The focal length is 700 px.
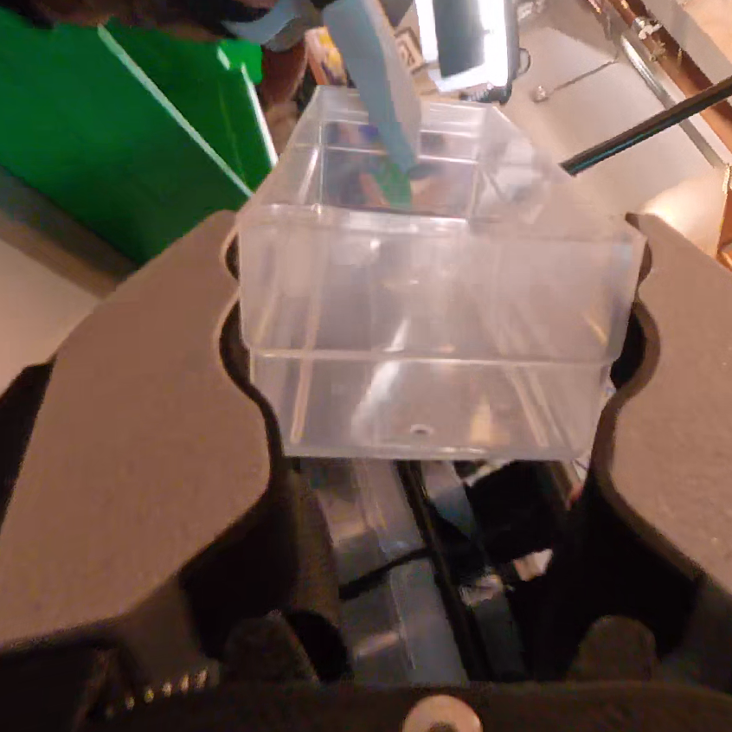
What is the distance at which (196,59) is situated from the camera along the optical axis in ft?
1.911

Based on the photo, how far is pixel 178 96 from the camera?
60.8 cm

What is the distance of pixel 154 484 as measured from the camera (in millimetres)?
79

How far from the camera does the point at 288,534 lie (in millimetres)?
81

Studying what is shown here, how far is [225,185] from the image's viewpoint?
441 mm

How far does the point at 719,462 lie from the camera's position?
0.247 ft

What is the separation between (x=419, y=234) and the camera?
98mm
